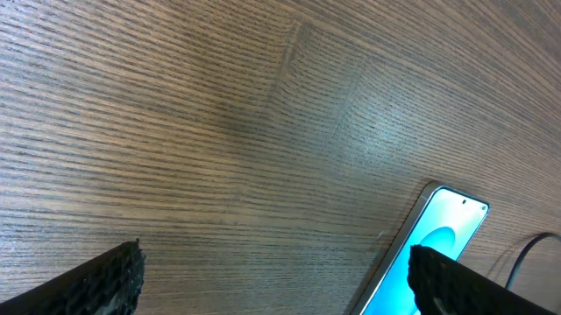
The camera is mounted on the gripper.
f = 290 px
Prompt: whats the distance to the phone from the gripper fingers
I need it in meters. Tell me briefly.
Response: The gap from the gripper tips to the phone is around 0.148 m.

